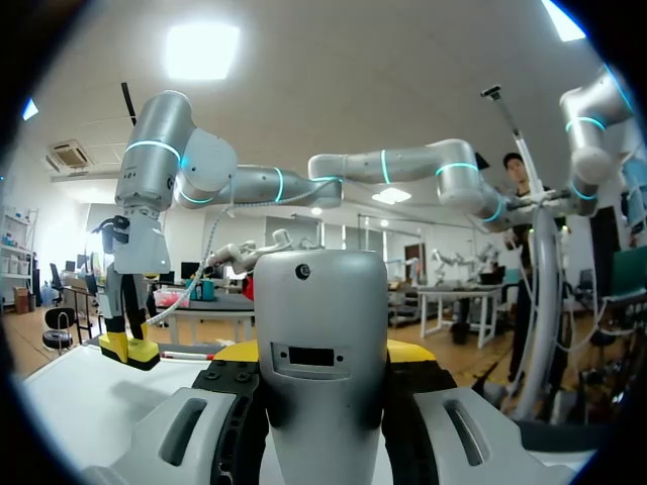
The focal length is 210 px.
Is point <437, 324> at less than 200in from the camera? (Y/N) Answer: Y
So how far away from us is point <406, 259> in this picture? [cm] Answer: 531.1cm
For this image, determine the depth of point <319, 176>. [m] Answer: 0.598m
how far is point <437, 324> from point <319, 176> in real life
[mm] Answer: 3903mm
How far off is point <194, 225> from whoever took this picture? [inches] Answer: 151.4in
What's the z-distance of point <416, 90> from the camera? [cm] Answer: 149.7cm
